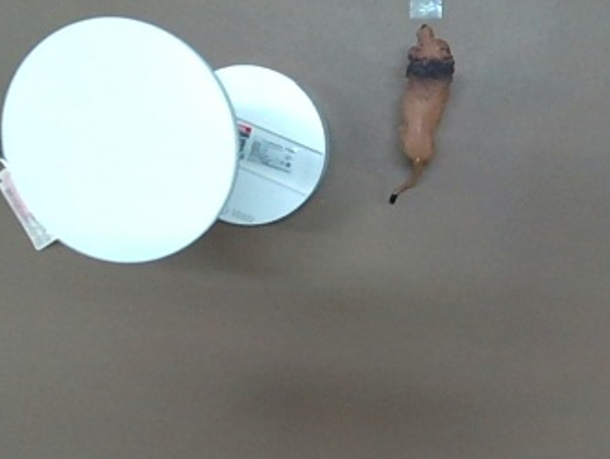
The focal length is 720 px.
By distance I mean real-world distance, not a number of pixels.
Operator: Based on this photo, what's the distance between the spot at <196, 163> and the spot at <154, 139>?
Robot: Approximately 2 cm
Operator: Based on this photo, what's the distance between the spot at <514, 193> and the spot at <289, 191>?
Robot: Approximately 18 cm
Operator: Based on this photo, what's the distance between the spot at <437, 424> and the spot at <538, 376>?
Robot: Approximately 9 cm
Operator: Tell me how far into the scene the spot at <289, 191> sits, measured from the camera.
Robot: Approximately 55 cm
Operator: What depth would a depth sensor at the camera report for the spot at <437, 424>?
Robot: Approximately 59 cm
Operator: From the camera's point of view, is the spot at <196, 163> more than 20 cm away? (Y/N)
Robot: Y
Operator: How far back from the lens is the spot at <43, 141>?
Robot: Approximately 36 cm
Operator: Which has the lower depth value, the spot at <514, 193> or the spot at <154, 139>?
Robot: The spot at <154, 139>
